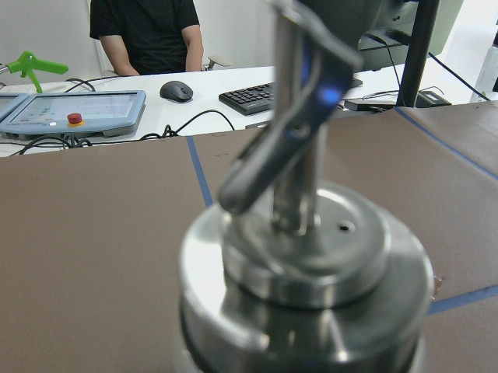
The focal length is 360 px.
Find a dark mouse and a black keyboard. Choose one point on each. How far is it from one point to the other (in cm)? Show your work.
Dark mouse: at (177, 91), depth ≈ 100.8 cm
Black keyboard: at (253, 100), depth ≈ 96.4 cm
Gap in the image plane ≈ 21.6 cm
Depth gap = 100.8 - 96.4 = 4.4 cm
Total distance = sqrt(gap in the image plane^2 + depth gap^2) = sqrt(21.6^2 + 4.4^2) = 22.0 cm
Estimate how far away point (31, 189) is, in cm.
46.6
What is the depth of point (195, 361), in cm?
14.2
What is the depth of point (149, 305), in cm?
32.1
